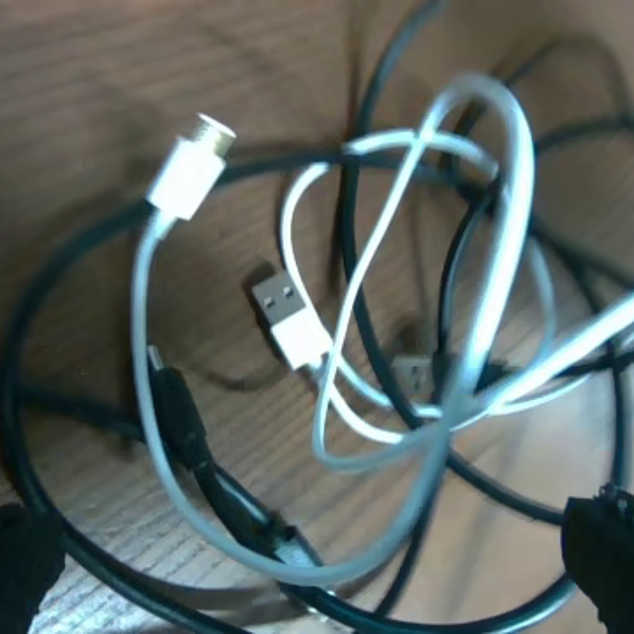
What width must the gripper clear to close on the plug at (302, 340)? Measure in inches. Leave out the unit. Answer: 0.5
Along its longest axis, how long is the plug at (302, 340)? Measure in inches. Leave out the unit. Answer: 1.1
